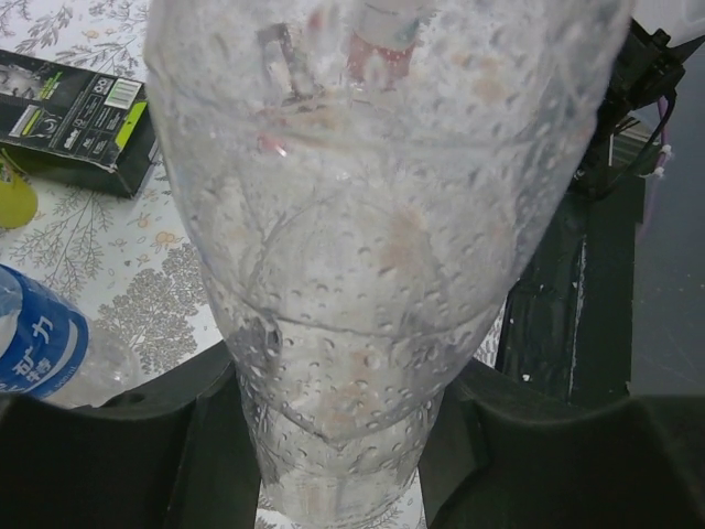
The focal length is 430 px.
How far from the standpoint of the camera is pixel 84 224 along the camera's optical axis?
39.6 cm

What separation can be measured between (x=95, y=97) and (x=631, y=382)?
0.553 m

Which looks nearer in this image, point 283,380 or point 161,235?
point 283,380

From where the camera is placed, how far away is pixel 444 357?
0.249 feet

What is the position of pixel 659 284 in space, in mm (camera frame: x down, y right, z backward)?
(17, 322, -435)

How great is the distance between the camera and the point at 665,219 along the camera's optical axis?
469mm

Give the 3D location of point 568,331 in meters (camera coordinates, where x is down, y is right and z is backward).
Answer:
(0.059, 0.213, -0.406)

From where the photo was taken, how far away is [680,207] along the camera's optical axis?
479 millimetres

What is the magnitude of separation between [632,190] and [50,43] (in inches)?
26.46

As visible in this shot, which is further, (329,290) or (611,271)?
(611,271)

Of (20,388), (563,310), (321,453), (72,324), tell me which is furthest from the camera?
(563,310)

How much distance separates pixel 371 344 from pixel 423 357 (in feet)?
0.037

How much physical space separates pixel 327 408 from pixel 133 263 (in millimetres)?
360

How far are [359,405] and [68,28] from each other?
598 millimetres

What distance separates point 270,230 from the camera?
59mm

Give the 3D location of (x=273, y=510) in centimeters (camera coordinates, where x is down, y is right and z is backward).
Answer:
(18.1, -5.2, -32.0)

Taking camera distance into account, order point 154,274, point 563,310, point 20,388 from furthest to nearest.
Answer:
point 563,310 → point 154,274 → point 20,388

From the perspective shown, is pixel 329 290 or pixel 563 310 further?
pixel 563 310

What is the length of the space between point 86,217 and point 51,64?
14.7 centimetres

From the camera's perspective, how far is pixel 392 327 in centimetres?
6.6

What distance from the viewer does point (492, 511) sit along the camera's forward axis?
6.8cm

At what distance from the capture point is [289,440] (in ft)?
0.304

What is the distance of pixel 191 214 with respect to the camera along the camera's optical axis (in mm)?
65
